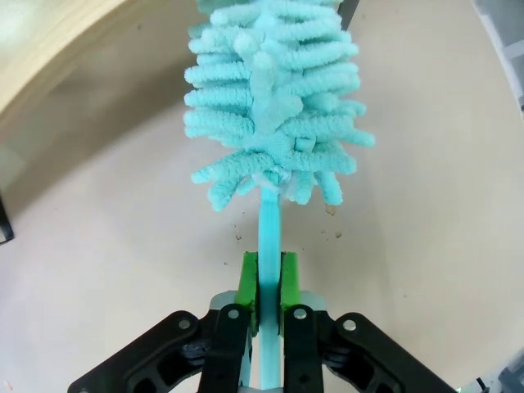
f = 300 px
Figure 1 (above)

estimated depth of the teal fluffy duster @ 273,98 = 9.9 centimeters
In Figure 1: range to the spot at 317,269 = 23.9 centimeters
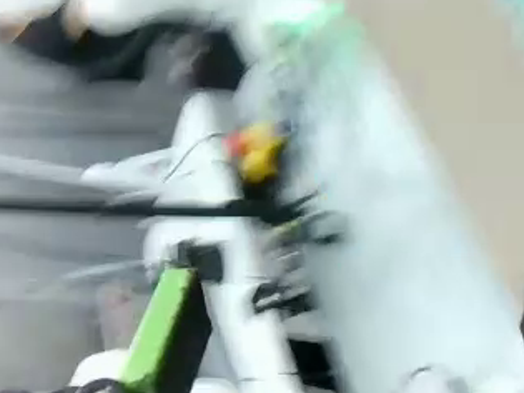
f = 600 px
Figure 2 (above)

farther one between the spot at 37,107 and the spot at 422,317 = the spot at 37,107
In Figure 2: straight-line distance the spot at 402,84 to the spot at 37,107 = 378.6 centimeters
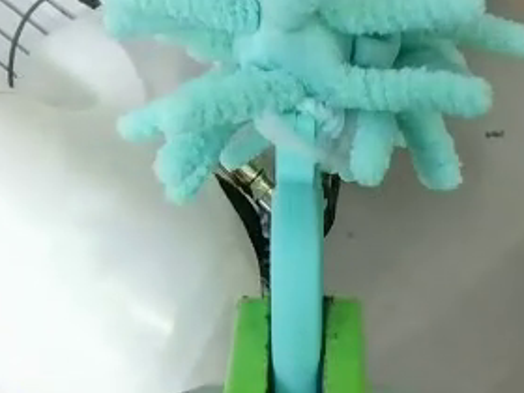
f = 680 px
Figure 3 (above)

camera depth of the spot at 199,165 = 11.9 centimeters
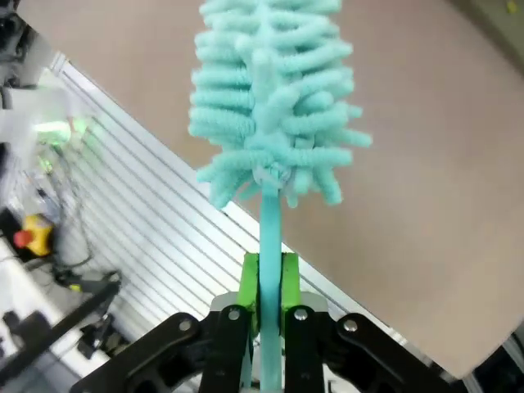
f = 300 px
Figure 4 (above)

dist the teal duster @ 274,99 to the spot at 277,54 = 1.8 centimeters
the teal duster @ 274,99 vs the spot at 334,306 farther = the spot at 334,306
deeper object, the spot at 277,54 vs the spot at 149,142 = the spot at 149,142
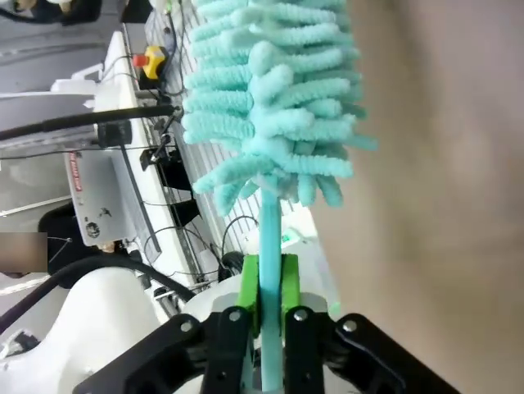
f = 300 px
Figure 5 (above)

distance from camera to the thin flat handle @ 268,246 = 12.5 centimeters
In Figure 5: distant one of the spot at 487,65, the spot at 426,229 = the spot at 426,229
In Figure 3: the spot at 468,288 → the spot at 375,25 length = 138.7 centimeters
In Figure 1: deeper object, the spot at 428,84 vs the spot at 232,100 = the spot at 428,84
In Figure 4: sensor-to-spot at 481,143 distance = 30.9 centimeters
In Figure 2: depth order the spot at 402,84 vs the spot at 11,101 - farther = the spot at 11,101
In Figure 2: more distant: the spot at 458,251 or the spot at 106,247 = the spot at 106,247
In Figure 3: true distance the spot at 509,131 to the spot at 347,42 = 121.9 centimeters
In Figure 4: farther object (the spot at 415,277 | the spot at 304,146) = the spot at 415,277
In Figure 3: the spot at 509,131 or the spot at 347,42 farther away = the spot at 509,131
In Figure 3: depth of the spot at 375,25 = 10.2 centimeters
